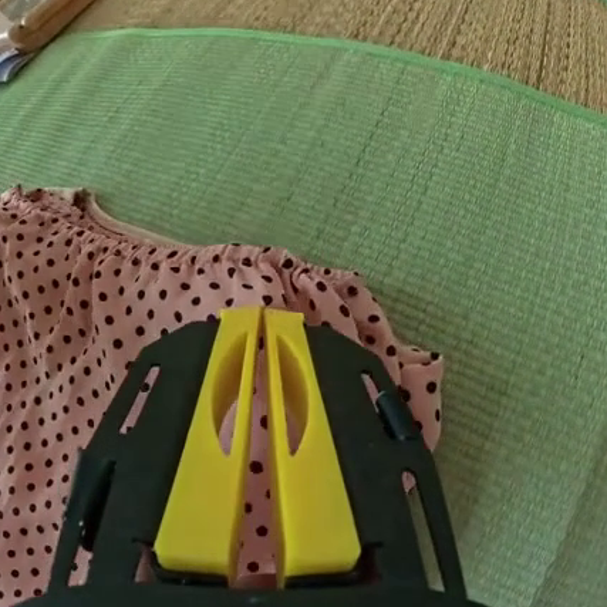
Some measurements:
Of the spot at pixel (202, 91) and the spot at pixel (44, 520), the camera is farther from the spot at pixel (202, 91).
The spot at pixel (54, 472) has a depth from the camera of 24.3 cm.
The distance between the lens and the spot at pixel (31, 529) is 22.4 cm.
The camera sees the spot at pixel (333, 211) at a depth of 31.4 cm.
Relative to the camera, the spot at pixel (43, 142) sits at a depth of 41.9 cm.
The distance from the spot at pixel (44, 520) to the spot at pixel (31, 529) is 1.5 cm.
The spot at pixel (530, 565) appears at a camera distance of 19.8 cm.
